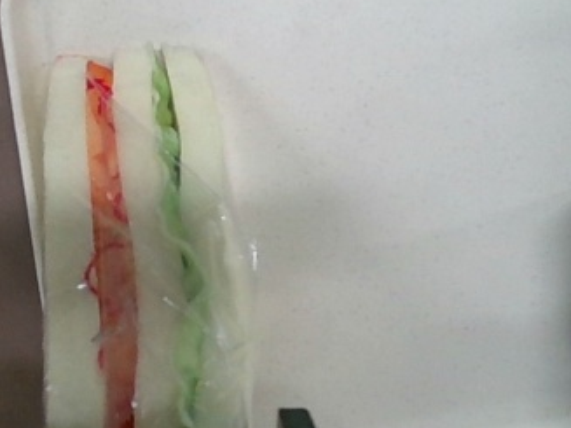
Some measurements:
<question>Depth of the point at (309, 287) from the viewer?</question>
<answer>231 millimeters.</answer>
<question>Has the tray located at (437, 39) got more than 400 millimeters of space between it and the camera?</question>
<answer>No.</answer>
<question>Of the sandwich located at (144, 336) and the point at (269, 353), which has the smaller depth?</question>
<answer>The sandwich located at (144, 336).</answer>
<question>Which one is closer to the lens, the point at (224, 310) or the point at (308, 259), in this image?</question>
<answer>The point at (224, 310).</answer>
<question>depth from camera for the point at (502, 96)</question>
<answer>222 millimeters.</answer>
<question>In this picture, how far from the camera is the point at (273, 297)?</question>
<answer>232 millimeters.</answer>
